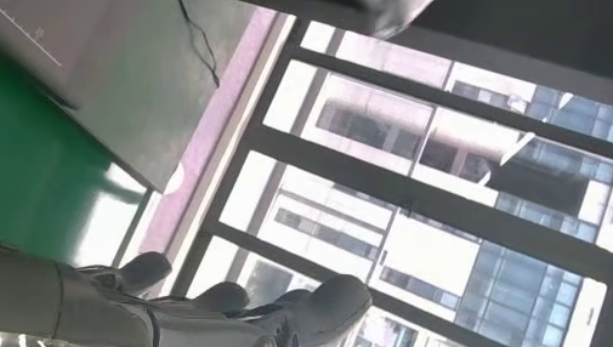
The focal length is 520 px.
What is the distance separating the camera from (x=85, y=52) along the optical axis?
417mm

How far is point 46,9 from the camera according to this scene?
35.6 cm

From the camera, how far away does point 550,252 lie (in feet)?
9.166

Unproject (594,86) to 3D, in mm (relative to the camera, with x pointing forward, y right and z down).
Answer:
(383, 192, -59)

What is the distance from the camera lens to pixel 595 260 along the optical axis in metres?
2.750

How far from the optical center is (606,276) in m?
2.718

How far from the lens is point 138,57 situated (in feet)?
1.799

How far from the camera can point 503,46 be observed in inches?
15.10

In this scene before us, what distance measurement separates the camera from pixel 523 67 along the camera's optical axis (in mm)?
391

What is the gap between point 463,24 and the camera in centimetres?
38.9
